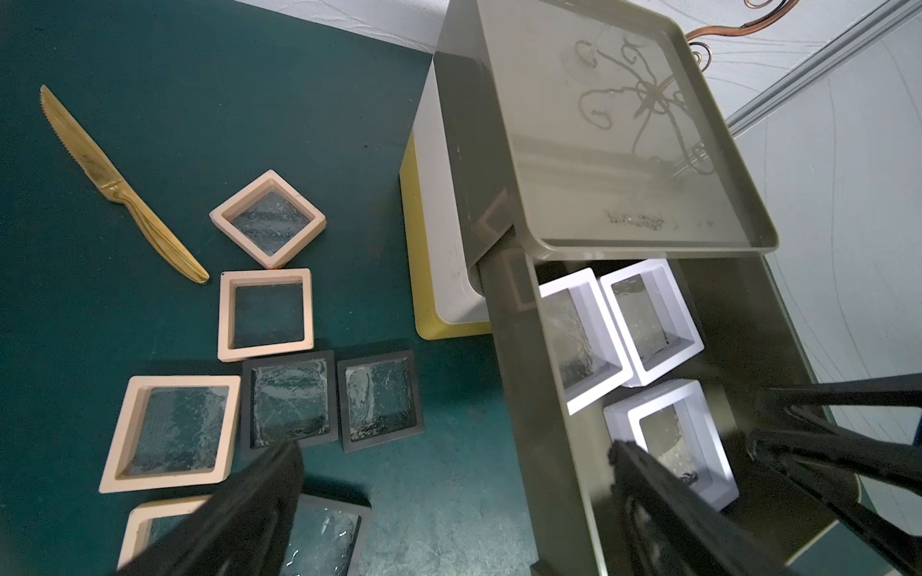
The approach-axis offset between the TCP and the wooden knife seen at (x=120, y=185) is 8.7 inches.
Compared with the jaws, the wooden knife seen at (x=120, y=185) is off to the left.
